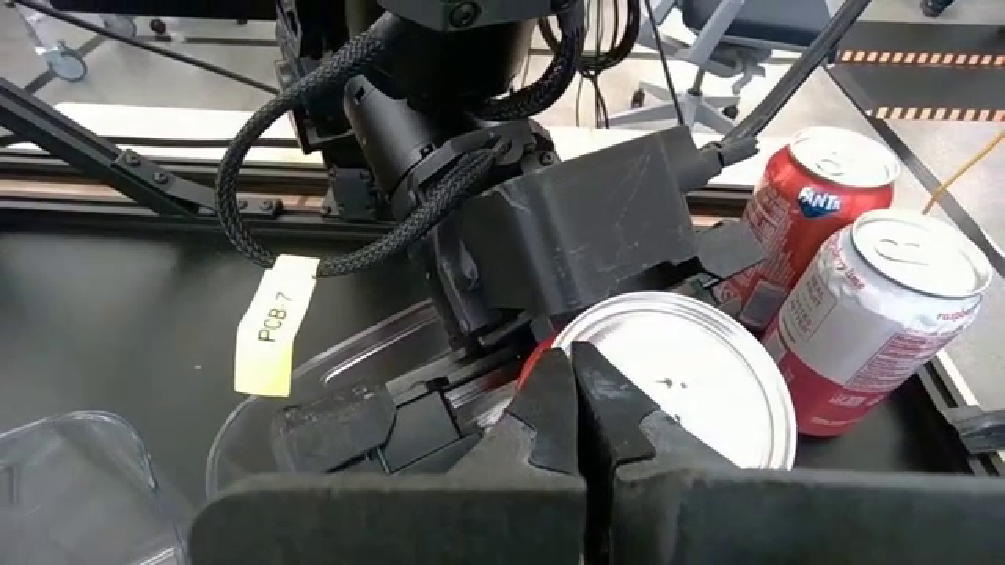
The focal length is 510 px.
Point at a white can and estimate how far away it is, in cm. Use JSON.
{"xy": [881, 305], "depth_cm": 20.9}
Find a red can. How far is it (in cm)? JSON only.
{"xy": [814, 173], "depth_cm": 24.0}
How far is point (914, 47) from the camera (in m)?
2.139
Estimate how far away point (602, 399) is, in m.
0.080
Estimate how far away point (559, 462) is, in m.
0.061
